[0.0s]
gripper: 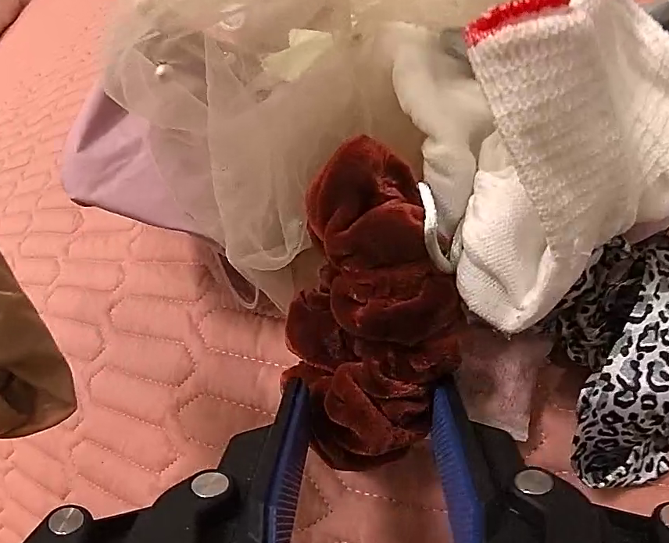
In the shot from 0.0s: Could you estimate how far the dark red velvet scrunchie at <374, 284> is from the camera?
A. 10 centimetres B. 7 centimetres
A. 10 centimetres
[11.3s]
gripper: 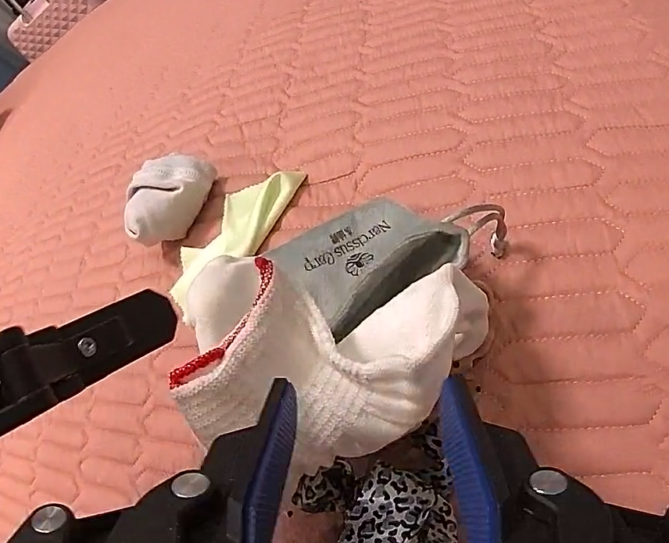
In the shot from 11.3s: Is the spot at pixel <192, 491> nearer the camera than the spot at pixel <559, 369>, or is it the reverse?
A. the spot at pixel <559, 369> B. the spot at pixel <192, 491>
B. the spot at pixel <192, 491>
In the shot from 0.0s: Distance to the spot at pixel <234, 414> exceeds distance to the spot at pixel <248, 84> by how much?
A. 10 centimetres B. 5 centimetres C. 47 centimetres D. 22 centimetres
B. 5 centimetres
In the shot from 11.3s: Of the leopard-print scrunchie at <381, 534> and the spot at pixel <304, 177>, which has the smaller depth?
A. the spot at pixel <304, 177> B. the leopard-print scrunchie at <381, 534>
B. the leopard-print scrunchie at <381, 534>
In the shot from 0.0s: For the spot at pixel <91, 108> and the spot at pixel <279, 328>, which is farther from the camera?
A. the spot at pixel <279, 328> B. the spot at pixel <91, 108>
A. the spot at pixel <279, 328>
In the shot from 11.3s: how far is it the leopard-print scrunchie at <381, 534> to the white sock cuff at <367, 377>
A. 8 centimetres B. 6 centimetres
B. 6 centimetres
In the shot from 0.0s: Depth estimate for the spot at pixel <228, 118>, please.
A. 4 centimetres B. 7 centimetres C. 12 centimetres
C. 12 centimetres
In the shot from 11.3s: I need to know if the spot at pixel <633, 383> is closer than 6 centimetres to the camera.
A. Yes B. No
B. No
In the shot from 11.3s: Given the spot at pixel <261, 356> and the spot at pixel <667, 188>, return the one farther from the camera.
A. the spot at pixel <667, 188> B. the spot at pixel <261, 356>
A. the spot at pixel <667, 188>
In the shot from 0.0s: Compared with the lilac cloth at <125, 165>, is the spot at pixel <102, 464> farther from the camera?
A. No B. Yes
B. Yes
